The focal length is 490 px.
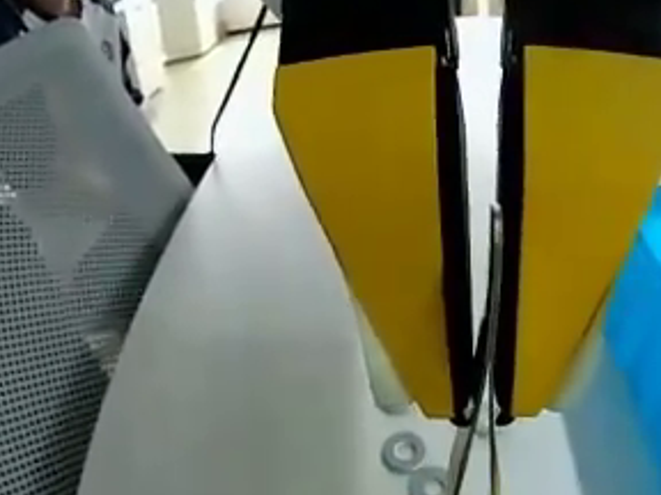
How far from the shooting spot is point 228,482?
155 millimetres

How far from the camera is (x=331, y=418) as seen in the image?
0.169 meters

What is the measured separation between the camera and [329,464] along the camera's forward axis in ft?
0.507

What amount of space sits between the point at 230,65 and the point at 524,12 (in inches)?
145.89

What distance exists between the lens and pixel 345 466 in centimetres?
15.3

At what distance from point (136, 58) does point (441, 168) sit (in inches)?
133.79

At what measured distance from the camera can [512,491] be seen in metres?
0.133

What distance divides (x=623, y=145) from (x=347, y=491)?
0.451 feet

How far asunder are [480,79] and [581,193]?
44.1 cm

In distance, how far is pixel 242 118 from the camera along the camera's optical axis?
0.430 metres

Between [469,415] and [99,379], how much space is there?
0.745 feet

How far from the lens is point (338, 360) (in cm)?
19.1

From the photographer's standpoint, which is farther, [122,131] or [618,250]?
[122,131]

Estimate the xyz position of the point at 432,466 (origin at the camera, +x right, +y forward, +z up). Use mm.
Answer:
(31, 146, -72)

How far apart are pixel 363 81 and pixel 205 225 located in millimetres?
249

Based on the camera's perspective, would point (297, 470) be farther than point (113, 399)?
No

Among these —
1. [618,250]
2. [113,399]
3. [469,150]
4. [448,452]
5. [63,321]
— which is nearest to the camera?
[618,250]

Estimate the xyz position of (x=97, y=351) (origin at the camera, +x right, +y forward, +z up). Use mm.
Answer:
(-128, 236, -49)

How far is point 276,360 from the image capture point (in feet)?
0.644

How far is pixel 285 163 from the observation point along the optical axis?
33.9cm

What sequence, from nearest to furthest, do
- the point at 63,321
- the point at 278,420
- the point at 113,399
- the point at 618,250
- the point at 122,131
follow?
the point at 618,250, the point at 278,420, the point at 113,399, the point at 63,321, the point at 122,131

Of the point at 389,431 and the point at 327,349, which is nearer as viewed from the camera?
the point at 389,431

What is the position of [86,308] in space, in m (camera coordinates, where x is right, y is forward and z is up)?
(-0.136, 0.241, -0.027)
